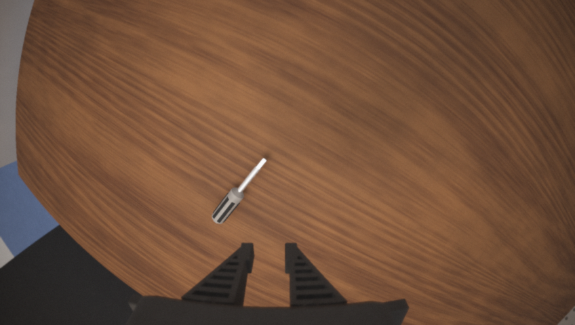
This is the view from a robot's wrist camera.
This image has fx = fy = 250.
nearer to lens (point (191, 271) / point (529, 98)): point (529, 98)
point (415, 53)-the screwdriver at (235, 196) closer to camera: point (415, 53)
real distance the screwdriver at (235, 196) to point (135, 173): 12.1 cm
